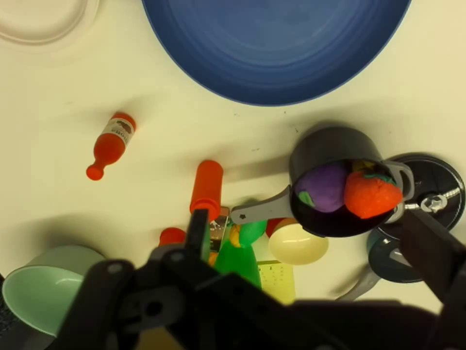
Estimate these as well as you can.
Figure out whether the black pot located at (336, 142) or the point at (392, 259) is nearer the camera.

The black pot located at (336, 142)

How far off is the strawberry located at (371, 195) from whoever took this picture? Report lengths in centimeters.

Approx. 35.6 cm

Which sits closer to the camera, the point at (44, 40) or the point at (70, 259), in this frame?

The point at (44, 40)

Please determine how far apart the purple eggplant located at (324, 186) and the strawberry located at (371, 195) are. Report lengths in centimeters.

Approx. 4.9 cm

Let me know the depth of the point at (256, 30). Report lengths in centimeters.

Approx. 37.5 cm

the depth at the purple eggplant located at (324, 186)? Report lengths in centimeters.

Approx. 38.5 cm

